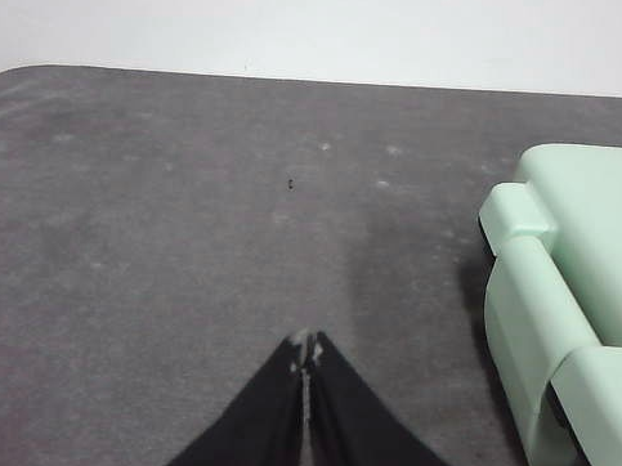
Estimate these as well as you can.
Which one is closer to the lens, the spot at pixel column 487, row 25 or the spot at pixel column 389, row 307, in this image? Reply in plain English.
The nearer one is the spot at pixel column 389, row 307.

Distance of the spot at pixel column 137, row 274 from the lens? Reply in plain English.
Its depth is about 0.355 metres.

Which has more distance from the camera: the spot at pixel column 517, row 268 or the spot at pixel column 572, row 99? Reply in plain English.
The spot at pixel column 572, row 99 lies farther out.

